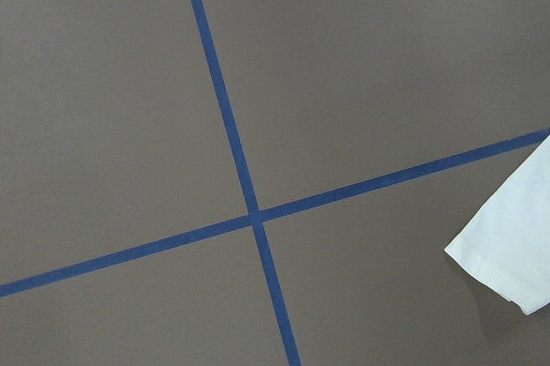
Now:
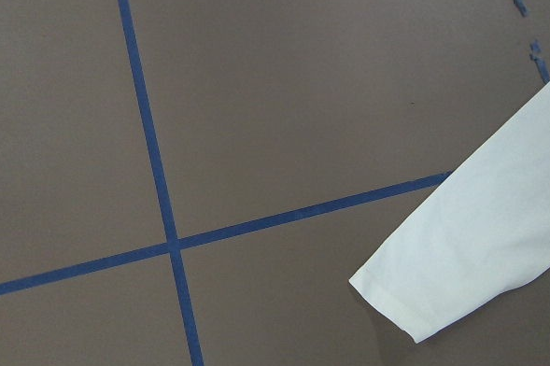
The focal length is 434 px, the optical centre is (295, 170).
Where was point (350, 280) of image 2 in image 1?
[446, 249]
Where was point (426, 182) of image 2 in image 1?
[526, 140]
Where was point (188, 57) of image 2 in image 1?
[258, 18]
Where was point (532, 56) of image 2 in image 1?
out of view
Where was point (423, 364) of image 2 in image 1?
[531, 338]
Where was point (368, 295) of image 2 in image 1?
[467, 265]
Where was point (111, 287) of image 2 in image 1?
[195, 262]
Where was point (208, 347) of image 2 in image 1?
[298, 322]
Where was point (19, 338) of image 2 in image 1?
[107, 315]
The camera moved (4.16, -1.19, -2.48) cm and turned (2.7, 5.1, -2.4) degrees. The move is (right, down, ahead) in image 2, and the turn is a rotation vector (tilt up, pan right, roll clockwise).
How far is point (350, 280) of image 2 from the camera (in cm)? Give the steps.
Match in image 1: (446, 249)
Lens distortion: small
Without the rotation = (446, 249) rotated by (-2.7, -5.1, 2.4) degrees = (401, 273)
Shift in x = 401 - 350 = 51 px
Pixels from centre = 401 - 295 = 106 px
Depth = (focal length * move right - pixels from centre * move ahead) / shift = (434 * 4.16 - 106 * (-2.48)) / 51 = (1805.44 - (-262.88)) / 51 = 2068.32 / 51 = 40.6 cm
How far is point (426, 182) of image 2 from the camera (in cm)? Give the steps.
Match in image 1: (526, 140)
Lens distortion: small
Without the rotation = (526, 140) rotated by (-2.7, -5.1, 2.4) degrees = (479, 170)
Shift in x = 479 - 426 = 53 px
Pixels from centre = 479 - 295 = 184 px
Depth = (focal length * move right - pixels from centre * move ahead) / shift = (434 * 4.16 - 184 * (-2.48)) / 53 = (1805.44 - (-456.32)) / 53 = 2261.76 / 53 = 42.7 cm
